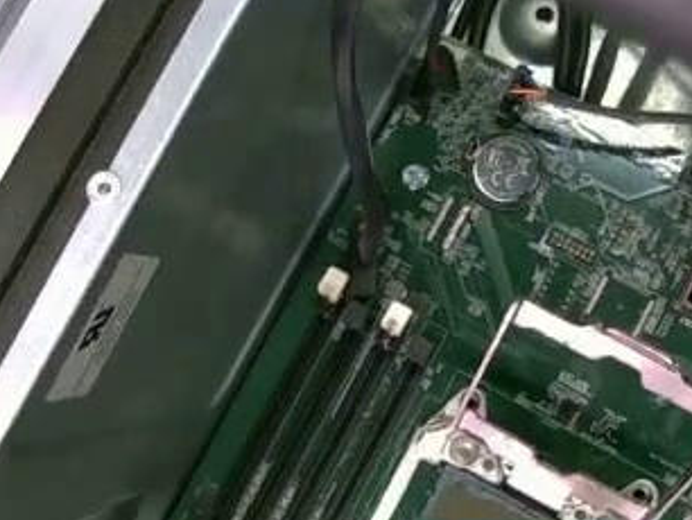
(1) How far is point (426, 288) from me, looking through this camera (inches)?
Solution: 10.6 in
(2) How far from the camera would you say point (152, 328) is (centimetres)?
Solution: 19.3 cm
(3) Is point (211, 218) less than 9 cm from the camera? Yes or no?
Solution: No
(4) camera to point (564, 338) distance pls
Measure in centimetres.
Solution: 25.5 cm
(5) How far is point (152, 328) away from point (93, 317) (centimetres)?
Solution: 3.1 cm
